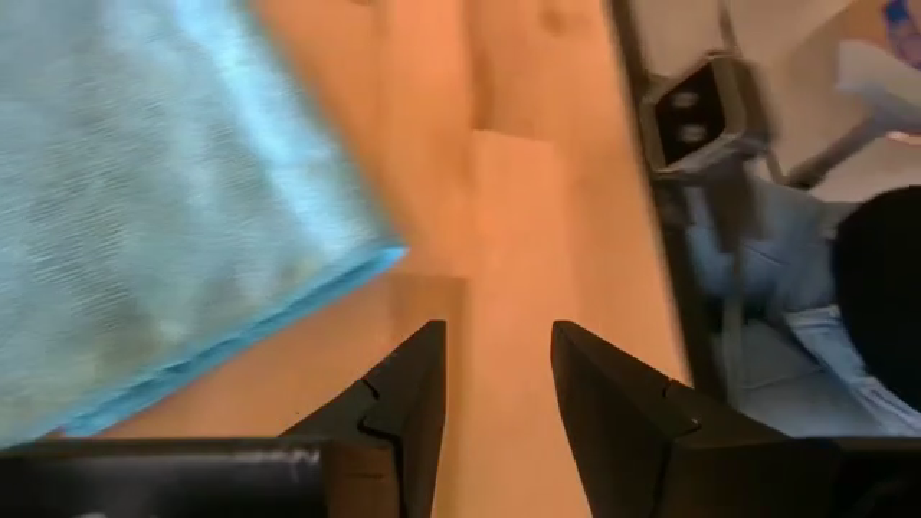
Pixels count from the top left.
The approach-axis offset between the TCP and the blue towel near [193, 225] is 5.0 cm.
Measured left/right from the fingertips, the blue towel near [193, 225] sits 9.9 cm left.
